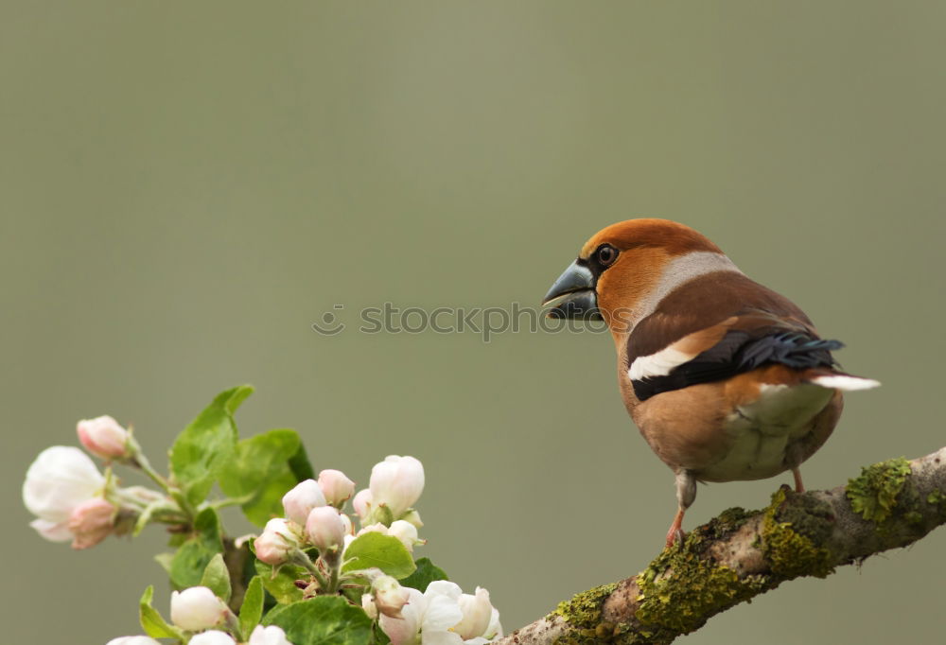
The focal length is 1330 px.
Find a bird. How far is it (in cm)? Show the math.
Pixel: (705, 355)
Edges: (591, 238), (804, 488)
Span in the image = sqrt((804 - 591)^2 + (488 - 238)^2) = 328 px
True span: about 9.7 cm
Distance = focal length * true span / span in the image = 1330 * 9.7 / 328 = 39.3 cm
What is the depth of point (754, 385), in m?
0.369
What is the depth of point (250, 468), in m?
0.343
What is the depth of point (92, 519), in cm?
30.0
